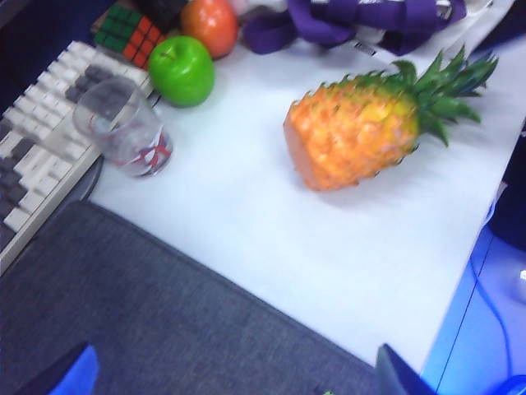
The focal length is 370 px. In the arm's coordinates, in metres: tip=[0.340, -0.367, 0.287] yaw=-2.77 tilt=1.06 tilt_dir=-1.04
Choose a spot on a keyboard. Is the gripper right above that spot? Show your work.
Keyboard: at (46, 155)
Where the gripper would land: below the picture
Offset right in the picture ≈ -0.311 m
Offset up in the picture ≈ 0.245 m
Picture right, in the arm's axes = (cos(yaw), sin(yaw)) = (cos(-2.77), sin(-2.77)) = (-0.932, -0.363)
Picture up, in the arm's axes = (-sin(yaw), cos(yaw)) = (0.363, -0.932)
Move = offset right × picture right + offset up × picture up = -0.311 × (-0.932, -0.363) + 0.245 × (0.363, -0.932) = (0.379, -0.115) m
New position = tip + move = (0.340, -0.367) + (0.379, -0.115) = (0.719, -0.482) m
Distance to move = √(0.379² + (-0.115)²) = 0.396 m
Lined up (within 0.02 m)? 0.396 ≥ 0.02, so no
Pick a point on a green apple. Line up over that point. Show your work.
Green apple: at (179, 63)
Where the gripper would land: below the picture
Offset right in the picture ≈ -0.152 m
Offset up in the picture ≈ 0.343 m
Picture right, in the arm's axes = (cos(yaw), sin(yaw)) = (cos(-2.77), sin(-2.77)) = (-0.932, -0.363)
Picture up, in the arm's axes = (-sin(yaw), cos(yaw)) = (0.363, -0.932)
Move = offset right × picture right + offset up × picture up = -0.152 × (-0.932, -0.363) + 0.343 × (0.363, -0.932) = (0.266, -0.265) m
New position = tip + move = (0.340, -0.367) + (0.266, -0.265) = (0.606, -0.632) m
Distance to move = √(0.266² + (-0.265)²) = 0.375 m
Lined up to begin with (within 0.02 m)? 0.375 ≥ 0.02, so no
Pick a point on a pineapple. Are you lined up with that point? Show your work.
Pineapple: at (355, 127)
Where the gripper would land: below the picture
Offset right in the picture ≈ 0.039 m
Offset up in the picture ≈ 0.200 m
Picture right, in the arm's axes = (cos(yaw), sin(yaw)) = (cos(-2.77), sin(-2.77)) = (-0.932, -0.363)
Picture up, in the arm's axes = (-sin(yaw), cos(yaw)) = (0.363, -0.932)
Move = offset right × picture right + offset up × picture up = 0.039 × (-0.932, -0.363) + 0.200 × (0.363, -0.932) = (0.036, -0.201) m
New position = tip + move = (0.340, -0.367) + (0.036, -0.201) = (0.376, -0.568) m
Distance to move = √(0.036² + (-0.201)²) = 0.204 m
Lined up (within 0.02 m)? 0.204 ≥ 0.02, so no
